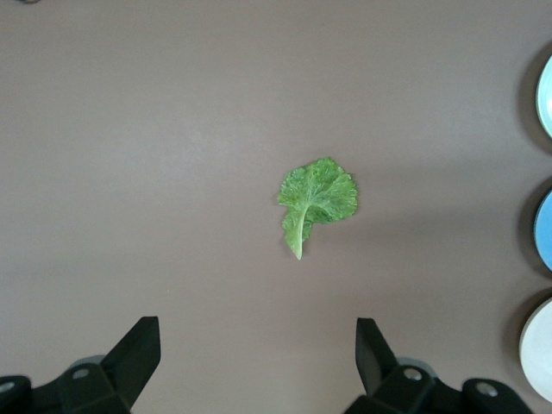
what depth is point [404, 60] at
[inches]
Looking through the camera, point [404, 60] is about 21.2 in away.
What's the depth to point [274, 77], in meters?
From where the picture was taken, point [274, 77] is about 0.553 m away.
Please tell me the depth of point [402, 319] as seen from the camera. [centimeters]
The estimated depth of point [402, 319] from the camera is 60.1 cm.
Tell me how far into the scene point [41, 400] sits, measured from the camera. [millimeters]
Relative to the camera, point [41, 400] sits at a depth of 100 mm.
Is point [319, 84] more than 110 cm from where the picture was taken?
no
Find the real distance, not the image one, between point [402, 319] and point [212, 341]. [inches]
The vector from point [402, 319] to point [212, 341] has a length of 13.9 in.
